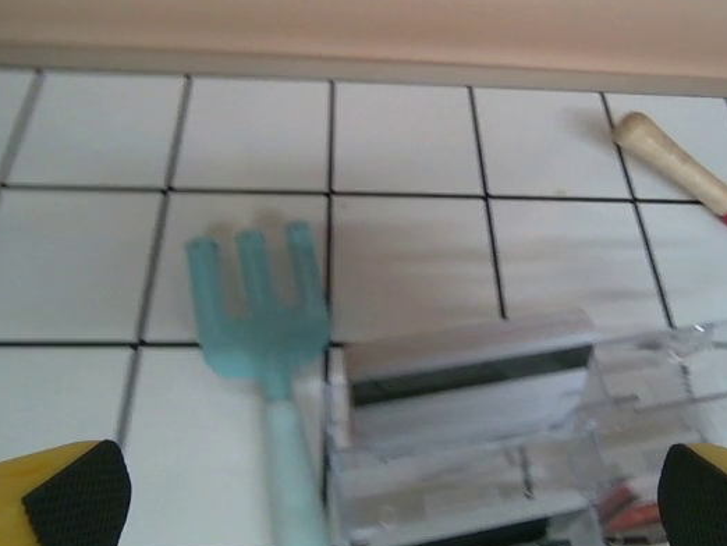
Q1. Which one is farther, camera-wise: the tray located at (x=500, y=404) or the teal toy fork located at (x=263, y=336)?
A1. The teal toy fork

Q2. how far between the tray located at (x=500, y=404) and the surface at (x=4, y=432)
A2. Around 23.7 cm

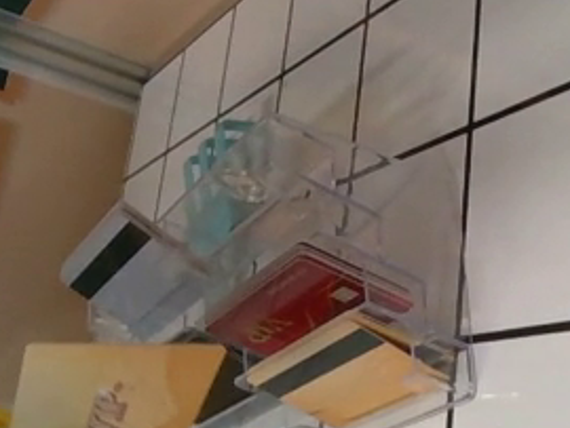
Q3. Which one is farther, camera-wise: the surface at (x=233, y=87) or the red card located at (x=290, y=306)?
A3. The surface at (x=233, y=87)

Q4. how far between the striped orange-yellow card located at (x=345, y=370) and the tan-orange card located at (x=110, y=418)
A4. Around 11.9 cm

